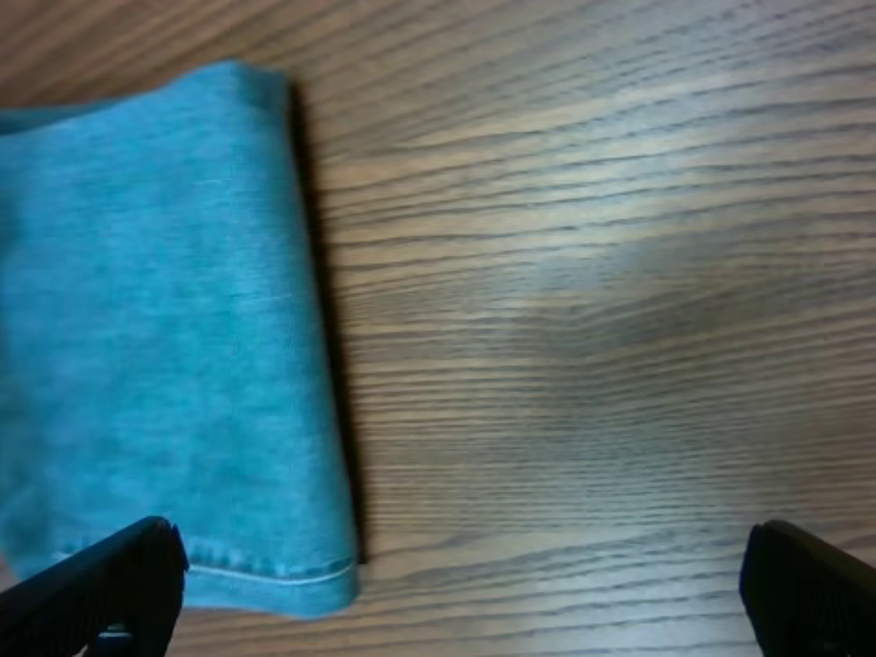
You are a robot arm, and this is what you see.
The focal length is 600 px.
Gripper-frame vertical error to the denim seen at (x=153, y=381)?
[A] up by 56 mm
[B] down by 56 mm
[B] down by 56 mm
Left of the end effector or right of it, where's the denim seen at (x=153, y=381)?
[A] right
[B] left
[B] left
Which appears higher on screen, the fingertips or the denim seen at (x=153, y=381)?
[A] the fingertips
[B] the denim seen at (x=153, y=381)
[B] the denim seen at (x=153, y=381)
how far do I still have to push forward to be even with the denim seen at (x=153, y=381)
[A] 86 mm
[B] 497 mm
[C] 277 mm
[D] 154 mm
[D] 154 mm
